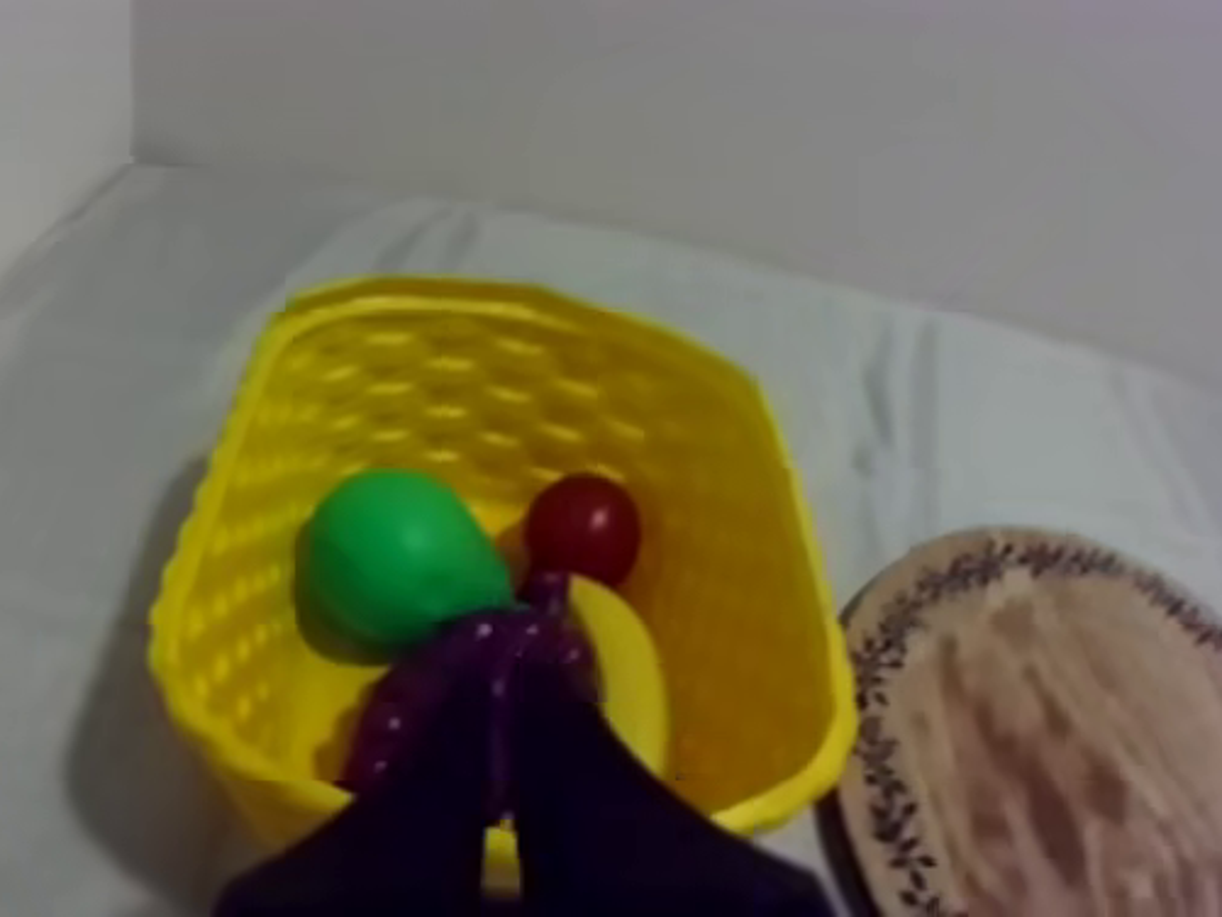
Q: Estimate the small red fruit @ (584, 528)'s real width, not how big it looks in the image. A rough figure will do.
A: about 5cm
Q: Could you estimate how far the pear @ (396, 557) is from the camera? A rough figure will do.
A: about 33cm
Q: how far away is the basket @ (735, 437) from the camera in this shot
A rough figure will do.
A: about 34cm
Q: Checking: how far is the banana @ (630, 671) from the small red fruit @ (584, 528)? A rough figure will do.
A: about 7cm
